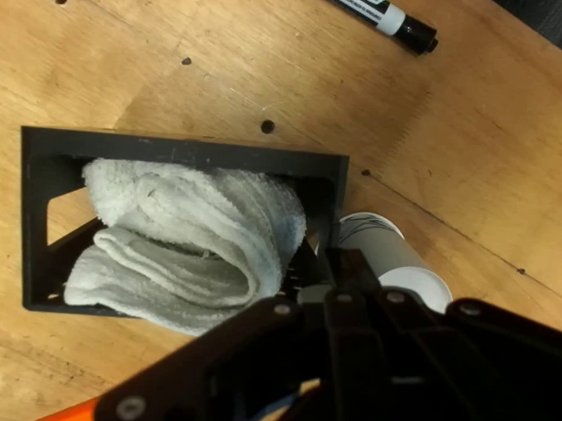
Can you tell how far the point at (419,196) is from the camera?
The estimated depth of the point at (419,196) from the camera is 33.3 cm.
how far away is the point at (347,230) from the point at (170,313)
Between the point at (170,313) and the point at (347,230), the distance is 16.0 cm.
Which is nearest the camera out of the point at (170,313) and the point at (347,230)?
Measured from the camera, the closer of the point at (170,313) and the point at (347,230) is the point at (170,313).
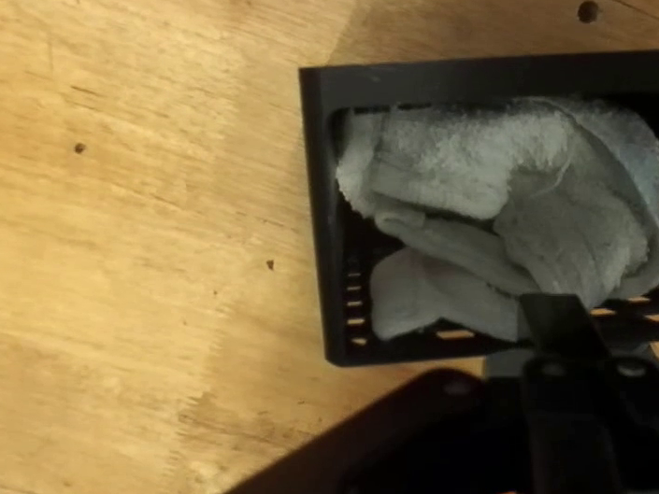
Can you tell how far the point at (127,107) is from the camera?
The estimated depth of the point at (127,107) from the camera is 30.3 cm.
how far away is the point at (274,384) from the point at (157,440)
Between the point at (157,440) and the point at (274,384), the distance is 6.1 cm.
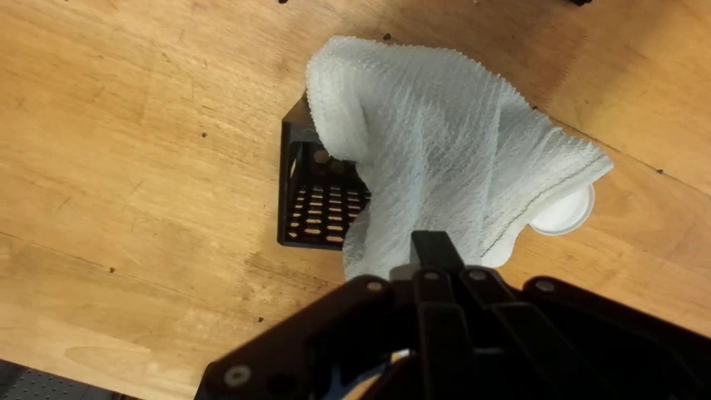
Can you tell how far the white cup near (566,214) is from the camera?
The estimated depth of the white cup near (566,214) from the camera is 30.0 cm.
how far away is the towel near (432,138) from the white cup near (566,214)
Between the white cup near (566,214) and the towel near (432,138), the distance is 15.0 cm.
